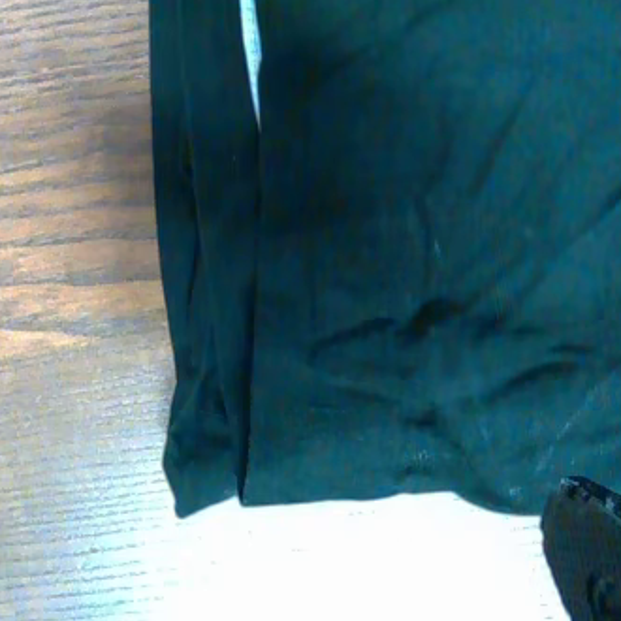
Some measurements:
gripper axis vs the black fabric near 510,275: inside 0.043 metres? Answer: no
